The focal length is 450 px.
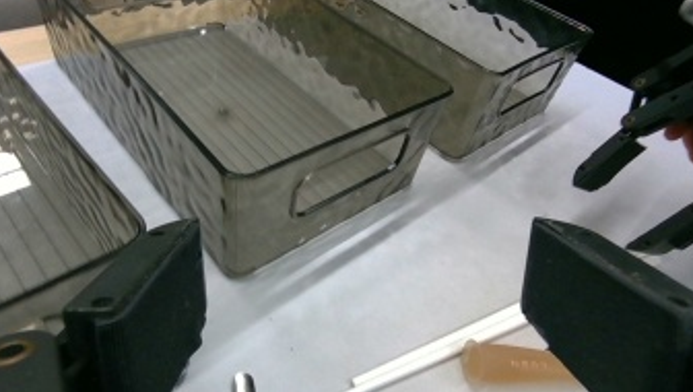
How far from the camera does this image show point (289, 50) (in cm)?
36.7

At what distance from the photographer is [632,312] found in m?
0.07

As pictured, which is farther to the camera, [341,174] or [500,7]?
[500,7]

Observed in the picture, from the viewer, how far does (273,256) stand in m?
0.24

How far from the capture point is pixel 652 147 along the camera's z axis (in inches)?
16.40

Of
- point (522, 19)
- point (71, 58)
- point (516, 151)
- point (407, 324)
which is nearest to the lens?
point (407, 324)

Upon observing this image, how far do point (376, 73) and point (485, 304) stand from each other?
163 millimetres

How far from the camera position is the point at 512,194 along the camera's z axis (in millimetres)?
330

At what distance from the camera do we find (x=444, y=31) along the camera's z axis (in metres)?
0.47

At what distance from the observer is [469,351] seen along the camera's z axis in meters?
0.22

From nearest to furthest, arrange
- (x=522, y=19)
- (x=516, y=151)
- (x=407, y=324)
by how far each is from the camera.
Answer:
(x=407, y=324) → (x=516, y=151) → (x=522, y=19)

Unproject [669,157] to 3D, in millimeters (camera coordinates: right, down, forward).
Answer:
(288, -34, 410)

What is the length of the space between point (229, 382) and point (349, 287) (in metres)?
0.08

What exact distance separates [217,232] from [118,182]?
9.4 cm

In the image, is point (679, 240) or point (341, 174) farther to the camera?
point (341, 174)

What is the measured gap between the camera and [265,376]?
0.20 metres

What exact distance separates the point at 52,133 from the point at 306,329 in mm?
148

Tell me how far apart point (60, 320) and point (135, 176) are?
14.6cm

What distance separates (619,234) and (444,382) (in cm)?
19.1

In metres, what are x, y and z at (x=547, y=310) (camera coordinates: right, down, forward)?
(0.040, 0.023, 0.090)

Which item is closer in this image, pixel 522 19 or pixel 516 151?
pixel 516 151

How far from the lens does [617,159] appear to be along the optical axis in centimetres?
27.6

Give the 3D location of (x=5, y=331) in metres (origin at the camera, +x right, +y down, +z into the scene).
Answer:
(-0.105, 0.041, 0.131)
